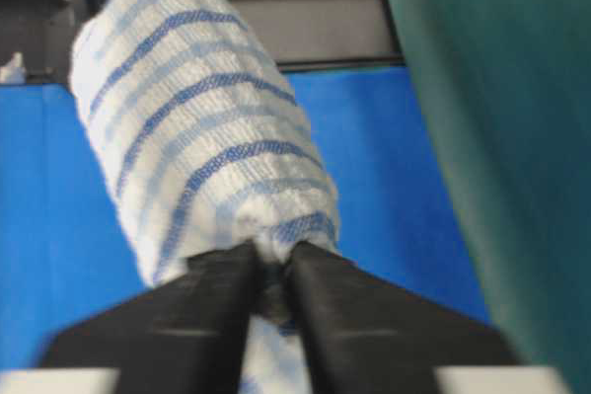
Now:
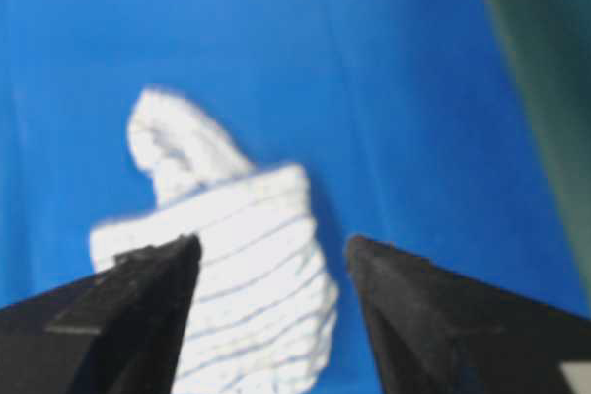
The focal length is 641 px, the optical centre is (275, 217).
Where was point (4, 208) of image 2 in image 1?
[31, 324]
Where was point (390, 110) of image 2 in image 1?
[351, 242]
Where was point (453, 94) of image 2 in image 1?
[402, 230]
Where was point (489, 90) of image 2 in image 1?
[432, 227]
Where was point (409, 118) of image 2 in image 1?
[367, 250]
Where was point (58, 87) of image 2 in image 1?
[81, 224]
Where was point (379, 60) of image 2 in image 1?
[342, 202]
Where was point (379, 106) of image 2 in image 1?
[342, 239]
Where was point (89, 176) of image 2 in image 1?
[103, 297]
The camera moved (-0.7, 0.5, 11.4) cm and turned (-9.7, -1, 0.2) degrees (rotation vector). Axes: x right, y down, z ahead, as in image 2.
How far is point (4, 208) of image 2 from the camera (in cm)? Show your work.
Match in image 1: (31, 324)
Lens distortion: small
Without the rotation = (31, 324) rotated by (9.7, 1, -0.2) degrees = (47, 215)
Shift in x = 47 - 4 = 43 px
Pixels from centre = 47 - 275 = -228 px
Depth = (focal length · move right - pixels from centre · move ahead) / shift = (641 · (-0.7) - (-228) · 11.4) / 43 = (-448.7 - (-2599.2)) / 43 = 2150.5 / 43 = 50.0 cm
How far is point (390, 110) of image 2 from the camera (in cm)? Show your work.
Match in image 1: (351, 242)
Lens distortion: small
Without the rotation = (351, 242) rotated by (9.7, 1, -0.2) degrees = (363, 133)
Shift in x = 363 - 390 = -27 px
Pixels from centre = 363 - 275 = 88 px
Depth = (focal length · move right - pixels from centre · move ahead) / shift = (641 · (-0.7) - 88 · 11.4) / (-27) = (-448.7 - 1003.2) / (-27) = -1451.9 / (-27) = 53.8 cm
